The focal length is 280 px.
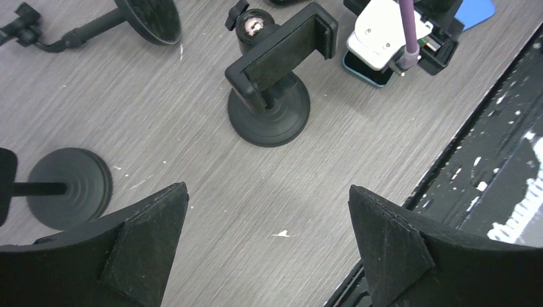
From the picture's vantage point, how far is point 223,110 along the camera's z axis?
0.388 meters

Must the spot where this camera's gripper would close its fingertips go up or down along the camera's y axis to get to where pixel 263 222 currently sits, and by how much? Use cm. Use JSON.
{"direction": "down", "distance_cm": 7.4}

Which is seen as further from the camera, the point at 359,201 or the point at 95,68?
the point at 95,68

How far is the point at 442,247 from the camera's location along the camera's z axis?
0.222 feet

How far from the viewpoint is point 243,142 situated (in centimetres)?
38.3

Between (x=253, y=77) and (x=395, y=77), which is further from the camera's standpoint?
(x=395, y=77)

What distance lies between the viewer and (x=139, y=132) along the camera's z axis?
38.8 centimetres

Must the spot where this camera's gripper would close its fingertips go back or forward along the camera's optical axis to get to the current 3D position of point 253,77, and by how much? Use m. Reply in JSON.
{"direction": "forward", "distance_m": 0.025}

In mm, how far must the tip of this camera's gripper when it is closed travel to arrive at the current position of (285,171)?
229

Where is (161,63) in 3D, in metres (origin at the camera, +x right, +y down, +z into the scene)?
(-0.158, -0.131, 0.397)

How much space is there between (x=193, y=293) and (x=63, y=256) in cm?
34.9

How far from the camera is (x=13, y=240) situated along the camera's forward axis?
0.376m

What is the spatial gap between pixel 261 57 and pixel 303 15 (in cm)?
3.6

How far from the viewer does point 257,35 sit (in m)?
0.174

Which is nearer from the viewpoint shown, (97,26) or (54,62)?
(97,26)

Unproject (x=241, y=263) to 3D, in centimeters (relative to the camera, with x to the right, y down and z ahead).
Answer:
(-4.0, 14.6, 36.7)

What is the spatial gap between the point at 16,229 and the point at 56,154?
120 millimetres

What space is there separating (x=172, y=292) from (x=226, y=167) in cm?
18.0

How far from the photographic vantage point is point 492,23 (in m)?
0.391

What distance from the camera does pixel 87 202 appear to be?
363 millimetres

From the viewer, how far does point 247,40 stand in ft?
0.603

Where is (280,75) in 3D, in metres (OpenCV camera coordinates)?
(0.006, -0.055, 0.192)

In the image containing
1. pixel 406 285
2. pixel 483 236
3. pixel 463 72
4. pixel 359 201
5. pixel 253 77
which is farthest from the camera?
pixel 463 72

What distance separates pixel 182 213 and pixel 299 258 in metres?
0.261

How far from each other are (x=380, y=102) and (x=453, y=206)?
169 millimetres

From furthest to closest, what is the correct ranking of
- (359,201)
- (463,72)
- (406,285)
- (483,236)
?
(463,72) > (483,236) > (359,201) > (406,285)

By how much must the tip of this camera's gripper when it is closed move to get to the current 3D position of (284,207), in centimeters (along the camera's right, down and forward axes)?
(2.1, 5.3, 22.3)
